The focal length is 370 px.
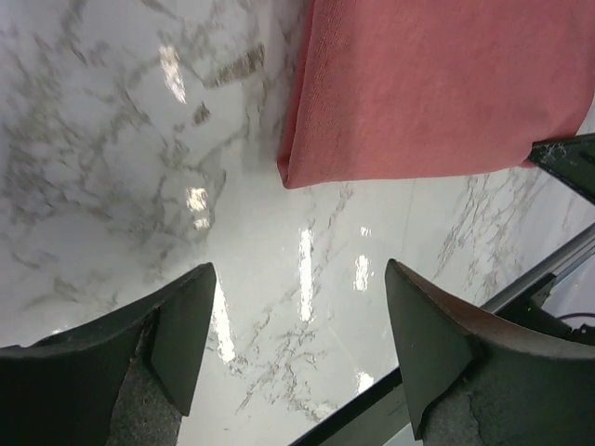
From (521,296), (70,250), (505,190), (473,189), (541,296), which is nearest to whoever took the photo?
(70,250)

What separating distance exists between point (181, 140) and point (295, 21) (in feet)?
0.201

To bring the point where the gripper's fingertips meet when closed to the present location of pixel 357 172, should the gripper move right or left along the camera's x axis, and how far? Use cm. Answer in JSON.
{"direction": "right", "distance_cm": 2.8}

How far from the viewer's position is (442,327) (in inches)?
3.45

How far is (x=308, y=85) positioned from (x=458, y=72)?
0.293 ft

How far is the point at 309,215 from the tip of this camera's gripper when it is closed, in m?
0.046

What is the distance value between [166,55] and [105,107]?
2.5cm

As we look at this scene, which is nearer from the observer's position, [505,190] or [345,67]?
[345,67]

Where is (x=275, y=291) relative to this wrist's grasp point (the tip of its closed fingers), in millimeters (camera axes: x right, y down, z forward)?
(-13, 18, 53)

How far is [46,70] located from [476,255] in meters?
0.351

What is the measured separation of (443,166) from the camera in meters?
0.211

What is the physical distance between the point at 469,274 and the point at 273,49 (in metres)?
0.311

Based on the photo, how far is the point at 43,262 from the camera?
123 mm

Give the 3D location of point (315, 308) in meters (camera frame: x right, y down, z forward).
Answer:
(0.008, 0.054, 0.232)

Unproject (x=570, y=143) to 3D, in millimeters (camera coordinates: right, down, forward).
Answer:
(201, -61, 271)

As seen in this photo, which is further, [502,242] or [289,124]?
[502,242]

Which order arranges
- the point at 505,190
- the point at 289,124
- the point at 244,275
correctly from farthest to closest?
1. the point at 505,190
2. the point at 244,275
3. the point at 289,124

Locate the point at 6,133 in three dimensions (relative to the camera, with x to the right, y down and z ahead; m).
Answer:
(-0.084, -0.026, 0.101)

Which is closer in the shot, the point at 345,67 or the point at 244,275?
the point at 345,67

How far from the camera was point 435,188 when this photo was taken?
0.248 m

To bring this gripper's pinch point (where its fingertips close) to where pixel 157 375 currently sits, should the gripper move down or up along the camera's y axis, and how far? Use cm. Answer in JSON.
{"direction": "down", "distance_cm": 1.9}

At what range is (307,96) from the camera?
0.142 metres

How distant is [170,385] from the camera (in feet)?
0.322

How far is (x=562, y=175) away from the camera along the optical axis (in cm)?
27.9

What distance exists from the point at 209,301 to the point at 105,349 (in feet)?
0.238

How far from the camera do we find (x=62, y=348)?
6.3 centimetres

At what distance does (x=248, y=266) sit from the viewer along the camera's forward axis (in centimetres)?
18.1
